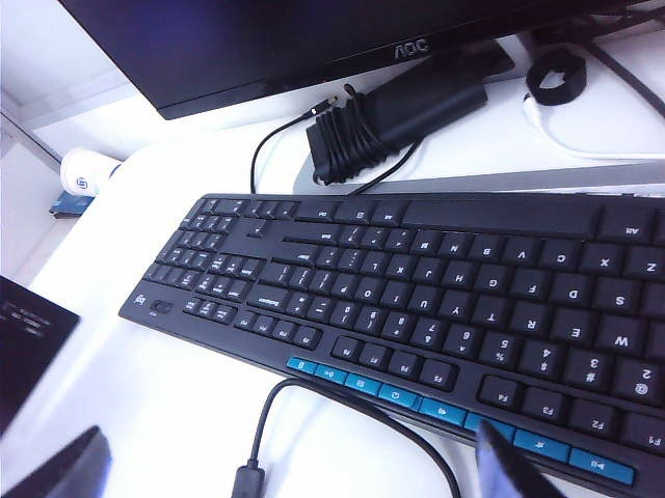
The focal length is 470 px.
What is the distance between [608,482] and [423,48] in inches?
9.88

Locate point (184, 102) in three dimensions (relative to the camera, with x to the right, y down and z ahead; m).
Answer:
(-0.141, -0.133, 0.433)

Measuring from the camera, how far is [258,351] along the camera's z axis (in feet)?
1.009

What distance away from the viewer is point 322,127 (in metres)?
0.412

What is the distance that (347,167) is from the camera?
1.282 feet

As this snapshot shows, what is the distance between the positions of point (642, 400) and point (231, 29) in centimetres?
33.2

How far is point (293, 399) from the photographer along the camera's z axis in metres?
0.293

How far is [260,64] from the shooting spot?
361 mm

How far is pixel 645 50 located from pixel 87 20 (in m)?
0.424

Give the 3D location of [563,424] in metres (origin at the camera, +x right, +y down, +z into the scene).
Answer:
(0.093, 0.073, 0.196)

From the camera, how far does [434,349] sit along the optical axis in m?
0.244

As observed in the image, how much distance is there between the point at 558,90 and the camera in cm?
33.2

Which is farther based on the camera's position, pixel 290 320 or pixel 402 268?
pixel 290 320

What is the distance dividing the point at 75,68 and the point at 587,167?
63.0 centimetres

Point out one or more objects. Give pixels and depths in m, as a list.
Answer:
- drive (25,332): 0.384 m

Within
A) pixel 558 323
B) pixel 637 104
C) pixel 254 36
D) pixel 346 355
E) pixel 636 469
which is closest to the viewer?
pixel 636 469

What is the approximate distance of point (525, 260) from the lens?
247 millimetres

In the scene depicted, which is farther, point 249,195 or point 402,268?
point 249,195
